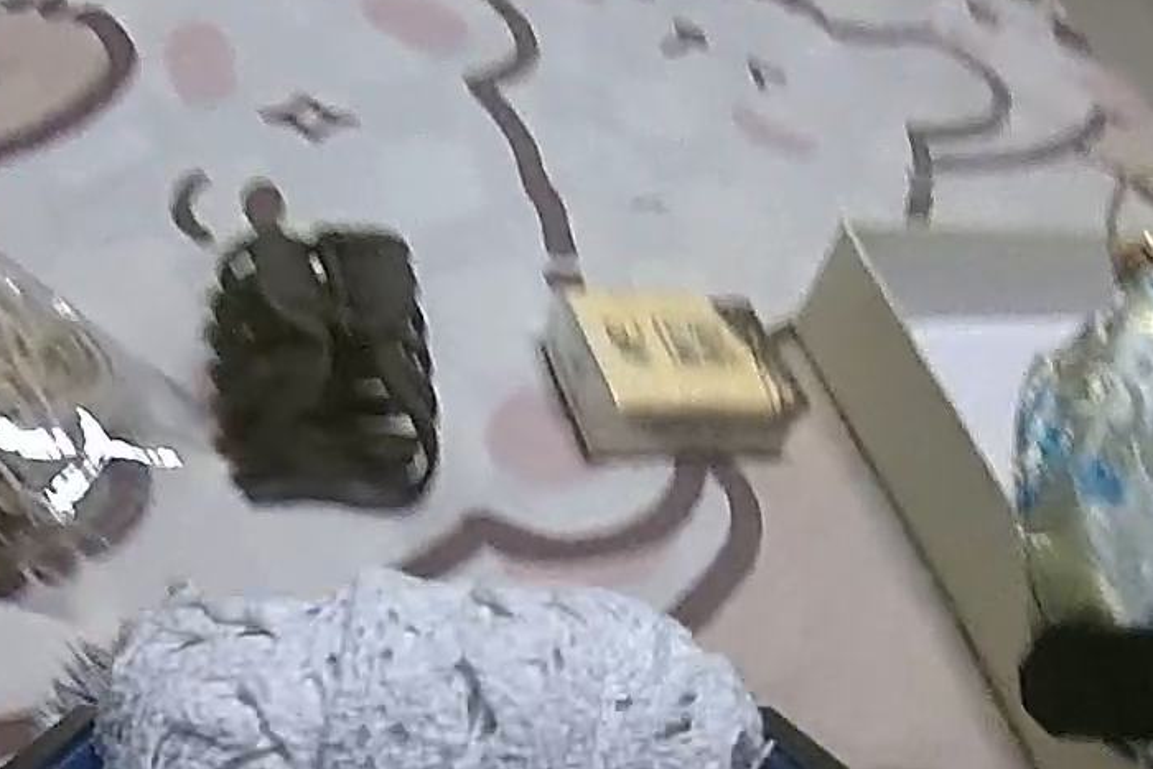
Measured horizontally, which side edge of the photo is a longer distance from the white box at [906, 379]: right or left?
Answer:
left
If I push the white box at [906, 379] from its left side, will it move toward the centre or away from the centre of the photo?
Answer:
away from the centre
